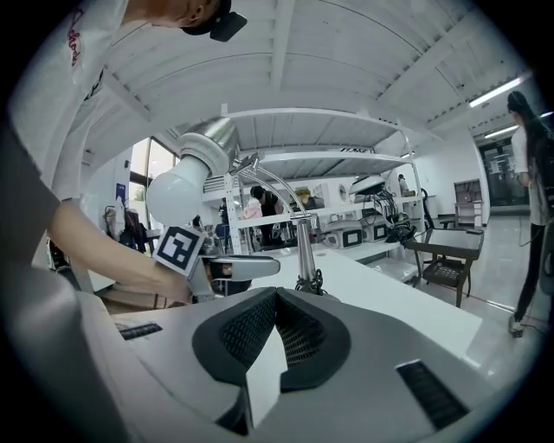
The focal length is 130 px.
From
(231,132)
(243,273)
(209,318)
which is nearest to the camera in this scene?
(209,318)

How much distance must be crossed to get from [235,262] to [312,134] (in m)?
1.472

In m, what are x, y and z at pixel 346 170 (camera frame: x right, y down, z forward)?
(0.753, -0.564, 1.265)

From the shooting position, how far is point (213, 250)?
0.194 m

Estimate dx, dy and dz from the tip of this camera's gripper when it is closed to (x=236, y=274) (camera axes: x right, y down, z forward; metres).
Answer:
(-0.058, 0.032, 0.090)

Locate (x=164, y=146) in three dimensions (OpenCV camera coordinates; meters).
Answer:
(-4.738, -3.177, 4.024)

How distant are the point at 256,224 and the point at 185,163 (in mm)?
748

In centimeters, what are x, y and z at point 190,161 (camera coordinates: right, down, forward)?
(-7.5, -5.2, 9.4)

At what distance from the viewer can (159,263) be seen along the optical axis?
0.508 ft

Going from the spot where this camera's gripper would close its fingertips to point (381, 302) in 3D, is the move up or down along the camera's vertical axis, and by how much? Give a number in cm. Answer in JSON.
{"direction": "down", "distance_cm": 15.4}

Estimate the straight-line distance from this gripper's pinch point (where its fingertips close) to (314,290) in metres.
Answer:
0.143

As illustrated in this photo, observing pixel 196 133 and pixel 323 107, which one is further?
pixel 323 107

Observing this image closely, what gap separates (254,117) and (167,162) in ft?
19.356

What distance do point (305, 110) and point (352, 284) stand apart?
1191 millimetres

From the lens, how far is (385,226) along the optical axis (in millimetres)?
1136

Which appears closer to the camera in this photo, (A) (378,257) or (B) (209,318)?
(B) (209,318)

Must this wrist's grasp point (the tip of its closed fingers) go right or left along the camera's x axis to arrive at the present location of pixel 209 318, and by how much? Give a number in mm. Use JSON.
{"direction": "left", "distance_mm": 28}

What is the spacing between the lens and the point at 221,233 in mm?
3325

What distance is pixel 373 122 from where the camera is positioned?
3.049 feet

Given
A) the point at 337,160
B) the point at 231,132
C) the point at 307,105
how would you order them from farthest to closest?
1. the point at 307,105
2. the point at 337,160
3. the point at 231,132

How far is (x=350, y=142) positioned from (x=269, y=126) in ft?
3.500

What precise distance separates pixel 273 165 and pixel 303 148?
720 mm

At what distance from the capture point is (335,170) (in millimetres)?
1233

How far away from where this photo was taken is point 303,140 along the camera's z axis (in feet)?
4.305

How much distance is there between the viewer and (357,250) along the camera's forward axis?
1.009 m

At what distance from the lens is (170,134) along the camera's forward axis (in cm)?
365.7

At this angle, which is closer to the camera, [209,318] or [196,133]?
[209,318]
